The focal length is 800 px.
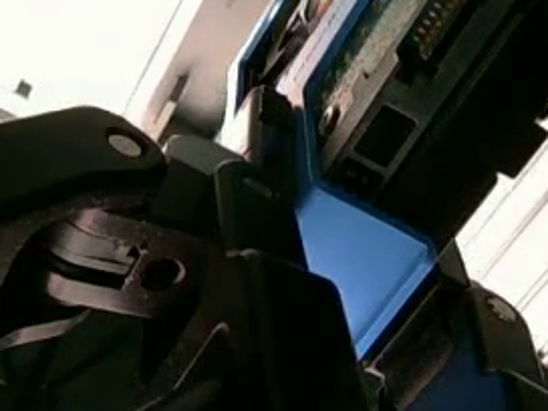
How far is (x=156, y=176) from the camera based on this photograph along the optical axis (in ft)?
0.36

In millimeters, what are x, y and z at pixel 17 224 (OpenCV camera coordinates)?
(-29, 2, 90)

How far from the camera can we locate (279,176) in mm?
132

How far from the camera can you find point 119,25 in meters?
0.47

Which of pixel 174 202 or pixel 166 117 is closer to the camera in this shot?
pixel 174 202

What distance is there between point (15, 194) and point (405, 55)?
0.217ft

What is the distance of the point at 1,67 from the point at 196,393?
0.45m

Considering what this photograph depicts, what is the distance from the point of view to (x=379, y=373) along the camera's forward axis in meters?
0.14

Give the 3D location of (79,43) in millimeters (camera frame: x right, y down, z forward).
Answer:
(-116, -96, 480)

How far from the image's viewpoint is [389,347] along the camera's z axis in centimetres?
13.7

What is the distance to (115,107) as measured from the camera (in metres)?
0.50

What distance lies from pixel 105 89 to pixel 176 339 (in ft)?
1.32

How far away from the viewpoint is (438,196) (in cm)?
13.2

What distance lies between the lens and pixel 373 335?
138mm

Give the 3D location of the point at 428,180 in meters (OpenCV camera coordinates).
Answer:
(0.025, -0.004, 0.131)

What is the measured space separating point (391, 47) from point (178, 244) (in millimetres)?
50

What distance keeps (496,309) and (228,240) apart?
1.95 inches

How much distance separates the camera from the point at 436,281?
13.5 centimetres

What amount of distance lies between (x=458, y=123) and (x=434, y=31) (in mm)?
15
